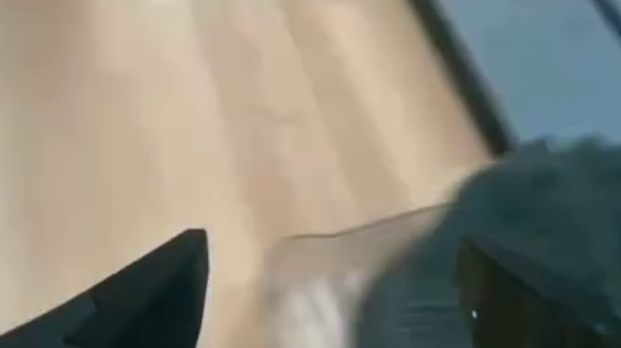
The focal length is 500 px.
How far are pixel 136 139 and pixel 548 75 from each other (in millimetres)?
1565

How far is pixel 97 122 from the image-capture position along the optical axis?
46.0 centimetres

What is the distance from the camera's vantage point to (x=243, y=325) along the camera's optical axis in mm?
398

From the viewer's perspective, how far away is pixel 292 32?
53.0 cm

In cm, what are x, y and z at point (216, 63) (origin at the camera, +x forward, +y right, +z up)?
(50.2, -9.6, 11.2)

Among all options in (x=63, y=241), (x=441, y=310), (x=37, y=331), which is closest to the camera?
(x=37, y=331)

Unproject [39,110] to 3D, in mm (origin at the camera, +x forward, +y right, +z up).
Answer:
(458, -257, 60)

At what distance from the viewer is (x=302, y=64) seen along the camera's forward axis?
51.3cm

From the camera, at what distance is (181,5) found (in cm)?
52.9

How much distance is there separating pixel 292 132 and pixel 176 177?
0.117 meters

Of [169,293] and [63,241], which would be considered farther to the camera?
[63,241]

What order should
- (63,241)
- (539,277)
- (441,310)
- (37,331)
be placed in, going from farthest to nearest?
1. (63,241)
2. (441,310)
3. (539,277)
4. (37,331)

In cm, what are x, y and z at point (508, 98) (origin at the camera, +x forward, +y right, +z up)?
(161.6, 63.0, 24.1)

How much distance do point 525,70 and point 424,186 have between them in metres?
1.385

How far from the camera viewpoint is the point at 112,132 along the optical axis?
1.502 ft

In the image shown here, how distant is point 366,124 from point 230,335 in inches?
9.26

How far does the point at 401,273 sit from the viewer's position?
15.22 inches

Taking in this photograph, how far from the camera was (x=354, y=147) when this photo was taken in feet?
1.572

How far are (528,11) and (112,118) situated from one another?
1700 millimetres

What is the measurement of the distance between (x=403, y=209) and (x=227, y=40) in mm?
249

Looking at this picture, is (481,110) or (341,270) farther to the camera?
(481,110)

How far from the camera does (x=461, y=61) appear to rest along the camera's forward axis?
51.8cm

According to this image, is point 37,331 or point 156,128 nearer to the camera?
point 37,331
